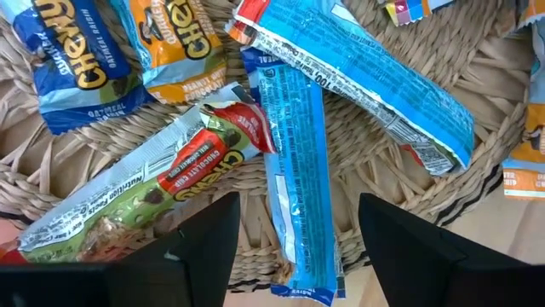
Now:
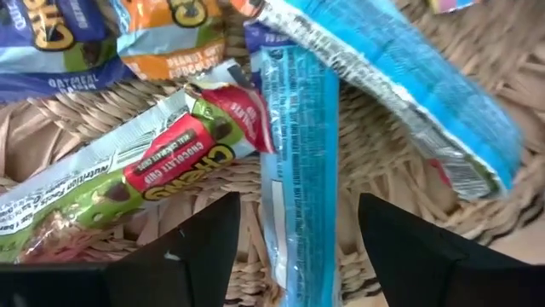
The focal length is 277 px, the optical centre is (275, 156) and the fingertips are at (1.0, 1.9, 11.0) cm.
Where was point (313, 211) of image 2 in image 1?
[312, 197]
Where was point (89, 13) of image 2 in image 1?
[116, 54]
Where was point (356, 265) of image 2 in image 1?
[352, 240]
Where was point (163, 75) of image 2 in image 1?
[181, 99]
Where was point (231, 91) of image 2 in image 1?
[237, 107]
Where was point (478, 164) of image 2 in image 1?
[439, 145]
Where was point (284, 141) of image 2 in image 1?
[283, 143]
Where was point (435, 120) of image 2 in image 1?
[401, 114]
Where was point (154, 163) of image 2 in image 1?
[182, 170]
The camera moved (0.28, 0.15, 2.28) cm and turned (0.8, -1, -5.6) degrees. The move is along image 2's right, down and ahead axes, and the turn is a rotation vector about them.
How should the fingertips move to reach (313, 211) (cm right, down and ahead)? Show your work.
Match in image 1: (312, 197)
Lens distortion: small
Corrected for the turn = (312, 197) rotated by (-0.8, 1, 5.6) degrees = (313, 205)
Shift in y = 205 - 211 = -6 px, too small to triangulate
Estimated depth ~ 10.1 cm
Right of the camera = (x - centre x) * depth / focal length = (313 - 275) * 10.1 / 277 = 1.4 cm
Down from the camera = (y - centre y) * depth / focal length = (211 - 156) * 10.1 / 277 = 2.0 cm
From the fingertips = (right, down, depth) - fingertips = (1.4, 2.0, 10.1) - (1.0, 1.9, 11.0) = (0.4, 0.1, -0.9) cm
Would closing now pinch that exact spot? yes
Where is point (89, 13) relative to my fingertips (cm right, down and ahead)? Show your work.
Match in image 1: (116, 54)
Lens distortion: small
Corrected for the turn = (116, 54) rotated by (-0.8, 1, 5.6) degrees = (134, 45)
Shift in x = 134 - 89 = 45 px
Pixels from centre = 134 - 275 = -141 px
Depth = (focal length * move right - pixels from centre * move ahead) / shift = (277 * 0.28 - (-141) * 2.28) / 45 = (77.56 - (-321.48)) / 45 = 399.04 / 45 = 8.9 cm
Right of the camera = (x - centre x) * depth / focal length = (89 - 275) * 8.9 / 277 = -6.0 cm
Down from the camera = (y - centre y) * depth / focal length = (13 - 156) * 8.9 / 277 = -4.6 cm
From the fingertips = (right, down, depth) - fingertips = (-6.0, -4.6, 8.9) - (1.0, 1.9, 11.0) = (-7.0, -6.5, -2.1) cm
Would closing now pinch that exact spot? no
